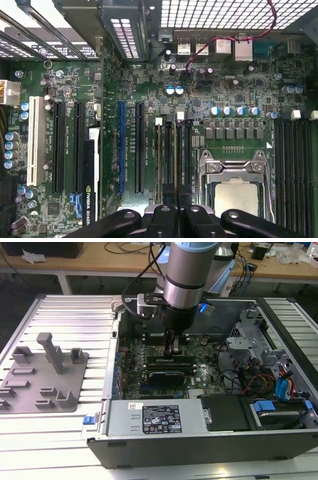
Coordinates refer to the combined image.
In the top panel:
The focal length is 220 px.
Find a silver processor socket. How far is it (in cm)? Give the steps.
Pixel: (235, 186)
Edge pixels: (215, 197), (258, 195)
Span in pixels = sqrt((258 - 215)^2 + (197 - 195)^2) = 43 px
Actual span: about 4.3 cm
Distance from the camera = focal length * actual span / span in pixels = 220 * 4.3 / 43 = 22.0 cm
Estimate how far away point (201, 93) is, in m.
0.229
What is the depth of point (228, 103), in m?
0.229
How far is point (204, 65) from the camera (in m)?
0.229
